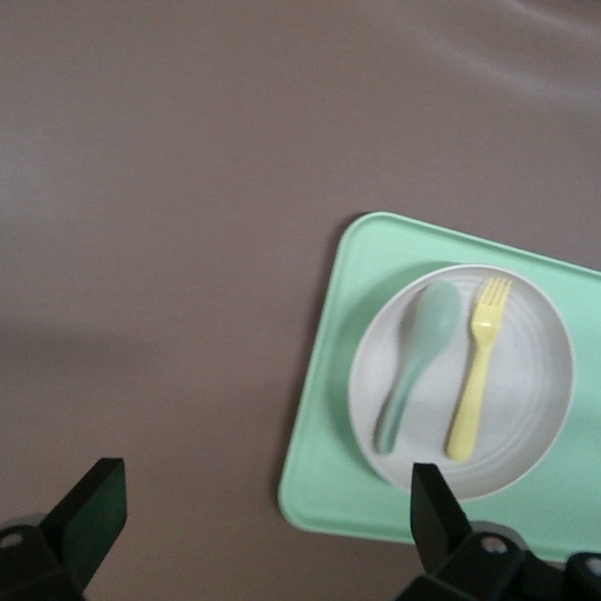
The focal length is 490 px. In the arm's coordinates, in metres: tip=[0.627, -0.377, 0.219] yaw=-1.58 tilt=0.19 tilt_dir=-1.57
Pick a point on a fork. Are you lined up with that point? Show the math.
Fork: at (488, 312)
Going straight down, the gripper lands at: (234, 363)
Error right in the picture ~ 0.207 m
Error up in the picture ~ 0.033 m
Picture right, in the arm's axes = (cos(yaw), sin(yaw)) = (cos(-1.58), sin(-1.58)) = (-0.009, -1.000)
Picture up, in the arm's axes = (-sin(yaw), cos(yaw)) = (1.000, -0.009)
Move = error right * picture right + error up * picture up = 0.207 * (-0.009, -1.000) + 0.033 * (1.000, -0.009) = (0.031, -0.207) m
Target = tip + move = (0.627, -0.377) + (0.031, -0.207) = (0.658, -0.584) m
Distance to move = sqrt(0.031**2 + (-0.207)**2) = 0.209 m
Lined up (within 0.02 m)? 0.209 >= 0.02, so no
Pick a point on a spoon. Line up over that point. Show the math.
Spoon: at (438, 307)
Going straight down, the gripper lands at: (234, 363)
Error right in the picture ~ 0.161 m
Error up in the picture ~ 0.039 m
Picture right, in the arm's axes = (cos(yaw), sin(yaw)) = (cos(-1.58), sin(-1.58)) = (-0.009, -1.000)
Picture up, in the arm's axes = (-sin(yaw), cos(yaw)) = (1.000, -0.009)
Move = error right * picture right + error up * picture up = 0.161 * (-0.009, -1.000) + 0.039 * (1.000, -0.009) = (0.038, -0.161) m
Target = tip + move = (0.627, -0.377) + (0.038, -0.161) = (0.665, -0.538) m
Distance to move = sqrt(0.038**2 + (-0.161)**2) = 0.165 m
Lined up before the move (within 0.02 m)? 0.165 >= 0.02, so no
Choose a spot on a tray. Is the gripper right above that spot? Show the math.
Tray: at (597, 495)
Going straight down, the gripper lands at: (234, 363)
Error right in the picture ~ 0.337 m
Error up in the picture ~ -0.149 m
Picture right, in the arm's axes = (cos(yaw), sin(yaw)) = (cos(-1.58), sin(-1.58)) = (-0.009, -1.000)
Picture up, in the arm's axes = (-sin(yaw), cos(yaw)) = (1.000, -0.009)
Move = error right * picture right + error up * picture up = 0.337 * (-0.009, -1.000) + (-0.149) * (1.000, -0.009) = (-0.152, -0.336) m
Target = tip + move = (0.627, -0.377) + (-0.152, -0.336) = (0.475, -0.713) m
Distance to move = sqrt((-0.152)**2 + (-0.336)**2) = 0.369 m
Lined up (within 0.02 m)? 0.369 >= 0.02, so no
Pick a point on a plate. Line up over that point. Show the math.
Plate: at (530, 378)
Going straight down, the gripper lands at: (234, 363)
Error right in the picture ~ 0.251 m
Error up in the picture ~ -0.027 m
Picture right, in the arm's axes = (cos(yaw), sin(yaw)) = (cos(-1.58), sin(-1.58)) = (-0.009, -1.000)
Picture up, in the arm's axes = (-sin(yaw), cos(yaw)) = (1.000, -0.009)
Move = error right * picture right + error up * picture up = 0.251 * (-0.009, -1.000) + (-0.027) * (1.000, -0.009) = (-0.029, -0.251) m
Target = tip + move = (0.627, -0.377) + (-0.029, -0.251) = (0.598, -0.628) m
Distance to move = sqrt((-0.029)**2 + (-0.251)**2) = 0.253 m
Lined up before the move (within 0.02 m)? 0.253 >= 0.02, so no
